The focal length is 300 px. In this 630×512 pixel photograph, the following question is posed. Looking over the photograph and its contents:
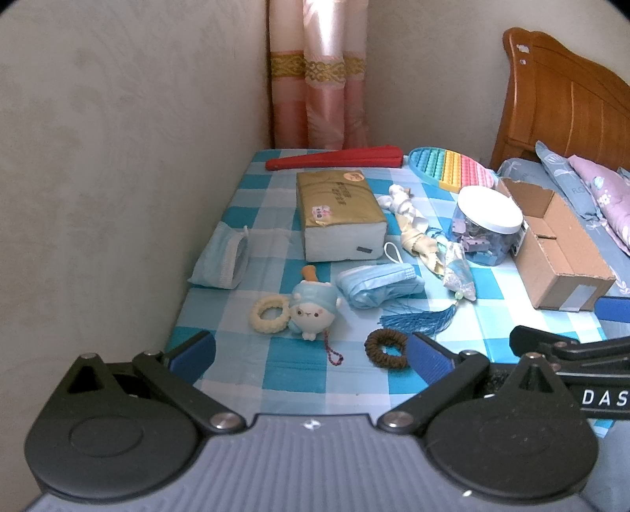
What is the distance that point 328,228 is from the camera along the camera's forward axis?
0.312m

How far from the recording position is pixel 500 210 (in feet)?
1.059

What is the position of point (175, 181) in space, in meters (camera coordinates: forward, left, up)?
(0.269, 0.141, 0.084)

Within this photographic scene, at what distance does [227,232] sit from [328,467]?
32.1cm

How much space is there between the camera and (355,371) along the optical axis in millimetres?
247

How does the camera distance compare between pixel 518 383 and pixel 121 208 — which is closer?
pixel 518 383

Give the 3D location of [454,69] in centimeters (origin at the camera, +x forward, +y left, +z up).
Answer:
(91.7, -58.9, 80.7)

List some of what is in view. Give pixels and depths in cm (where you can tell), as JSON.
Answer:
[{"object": "red folded fan", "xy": [335, 162], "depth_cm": 53.3}, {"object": "cream hair ring", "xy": [271, 314]}, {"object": "rainbow pop toy", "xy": [449, 167], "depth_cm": 53.8}, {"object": "plush doll", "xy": [313, 309], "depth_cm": 25.2}, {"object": "blue checked tablecloth", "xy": [276, 378], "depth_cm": 24.1}, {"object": "brown hair ring", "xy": [386, 349]}]

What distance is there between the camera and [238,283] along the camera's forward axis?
1.045ft

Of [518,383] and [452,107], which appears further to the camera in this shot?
[452,107]

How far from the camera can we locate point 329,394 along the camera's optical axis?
0.231 m

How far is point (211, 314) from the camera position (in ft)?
0.954

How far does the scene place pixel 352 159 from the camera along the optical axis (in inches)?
21.10

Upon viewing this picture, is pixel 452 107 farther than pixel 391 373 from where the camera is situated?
Yes

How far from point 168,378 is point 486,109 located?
1432mm

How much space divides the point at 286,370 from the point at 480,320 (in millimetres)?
213

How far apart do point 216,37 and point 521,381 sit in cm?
44.7

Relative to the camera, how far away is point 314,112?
2.005 feet
